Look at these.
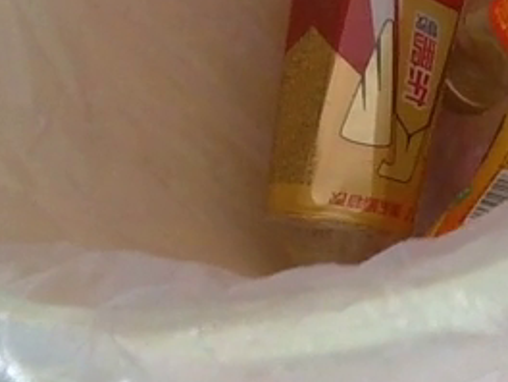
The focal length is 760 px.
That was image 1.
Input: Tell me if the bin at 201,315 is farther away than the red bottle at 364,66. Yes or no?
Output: no
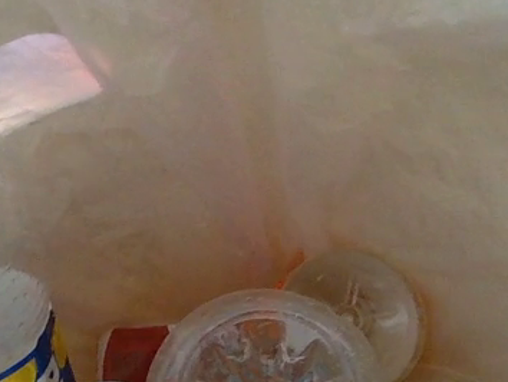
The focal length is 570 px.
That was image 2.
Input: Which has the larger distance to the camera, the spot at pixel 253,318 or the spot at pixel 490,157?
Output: the spot at pixel 253,318
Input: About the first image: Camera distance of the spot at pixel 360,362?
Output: 8.4 centimetres
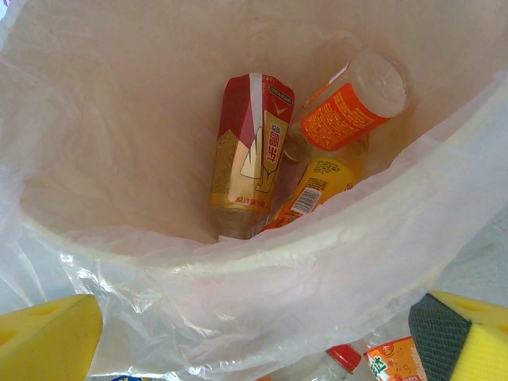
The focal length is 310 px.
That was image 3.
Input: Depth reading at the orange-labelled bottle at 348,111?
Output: 25.1 centimetres
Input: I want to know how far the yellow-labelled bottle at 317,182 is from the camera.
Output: 32.3 centimetres
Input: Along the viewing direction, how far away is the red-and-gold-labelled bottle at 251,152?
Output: 29.9 centimetres
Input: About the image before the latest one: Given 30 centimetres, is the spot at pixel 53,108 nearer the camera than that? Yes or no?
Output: yes
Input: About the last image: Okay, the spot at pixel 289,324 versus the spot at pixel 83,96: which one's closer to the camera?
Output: the spot at pixel 289,324
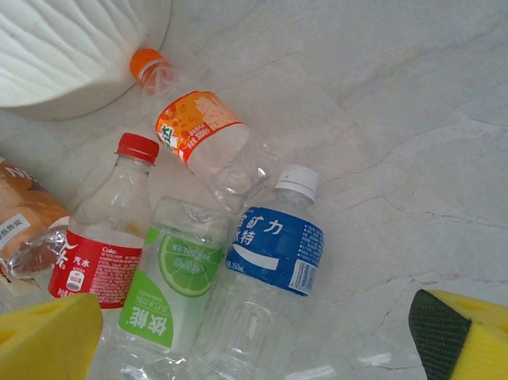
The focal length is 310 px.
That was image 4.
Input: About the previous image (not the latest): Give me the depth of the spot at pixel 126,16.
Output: 23.2 centimetres
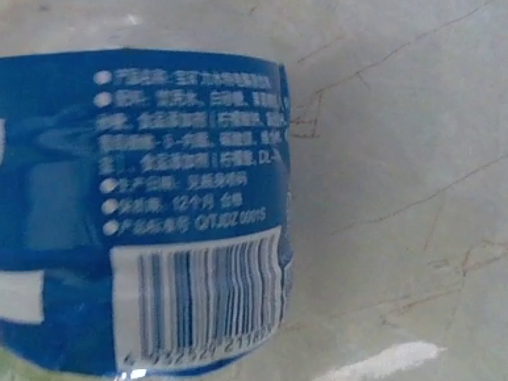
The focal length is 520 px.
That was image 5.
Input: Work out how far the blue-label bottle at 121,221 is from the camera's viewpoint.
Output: 7.0 centimetres
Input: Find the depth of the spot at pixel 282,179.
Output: 9.3 centimetres
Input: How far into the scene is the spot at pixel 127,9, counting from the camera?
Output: 8.1 centimetres
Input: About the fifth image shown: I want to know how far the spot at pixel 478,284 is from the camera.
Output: 12.2 centimetres
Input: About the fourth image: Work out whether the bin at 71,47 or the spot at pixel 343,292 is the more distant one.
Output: the spot at pixel 343,292
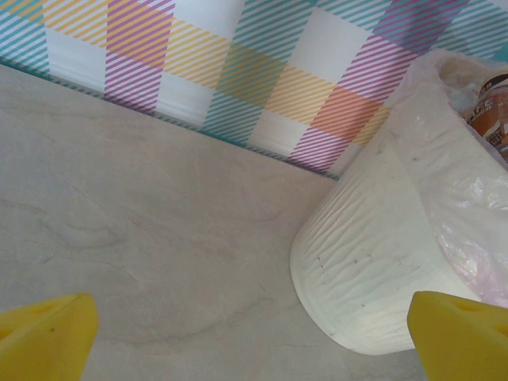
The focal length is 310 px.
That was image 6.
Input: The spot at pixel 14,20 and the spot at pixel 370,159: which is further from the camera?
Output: the spot at pixel 14,20
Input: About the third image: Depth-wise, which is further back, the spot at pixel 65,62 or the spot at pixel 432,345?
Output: the spot at pixel 65,62
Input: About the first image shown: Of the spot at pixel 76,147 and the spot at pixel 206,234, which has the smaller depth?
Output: the spot at pixel 76,147
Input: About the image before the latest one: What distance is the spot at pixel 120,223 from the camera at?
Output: 7.0 centimetres
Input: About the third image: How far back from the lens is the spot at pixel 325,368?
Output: 30.4 centimetres
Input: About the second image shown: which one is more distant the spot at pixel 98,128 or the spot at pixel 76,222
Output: the spot at pixel 76,222
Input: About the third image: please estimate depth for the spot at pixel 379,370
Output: 27.0 centimetres
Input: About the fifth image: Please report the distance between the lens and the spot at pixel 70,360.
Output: 7.2 centimetres
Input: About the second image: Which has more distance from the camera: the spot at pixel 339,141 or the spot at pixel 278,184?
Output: the spot at pixel 278,184
